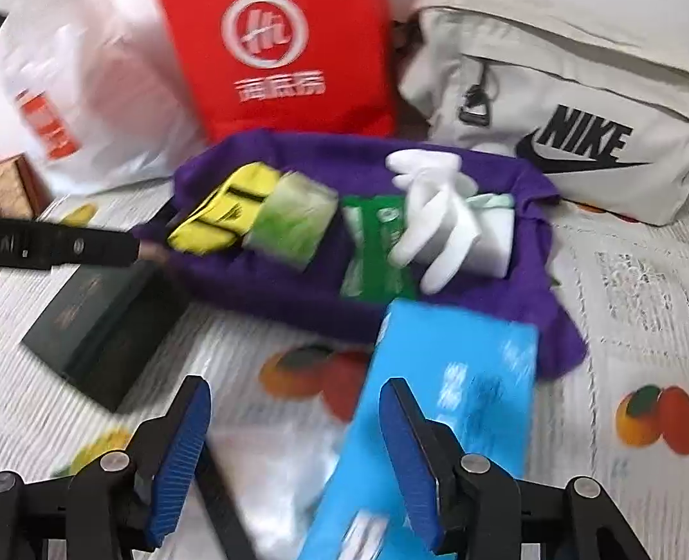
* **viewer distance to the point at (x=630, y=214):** 32.9 centimetres
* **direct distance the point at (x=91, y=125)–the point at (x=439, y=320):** 40.8 centimetres
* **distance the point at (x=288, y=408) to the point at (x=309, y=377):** 2.6 centimetres
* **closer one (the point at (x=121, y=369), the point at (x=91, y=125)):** the point at (x=121, y=369)
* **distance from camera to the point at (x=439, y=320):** 20.9 centimetres
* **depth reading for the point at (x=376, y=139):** 38.8 centimetres
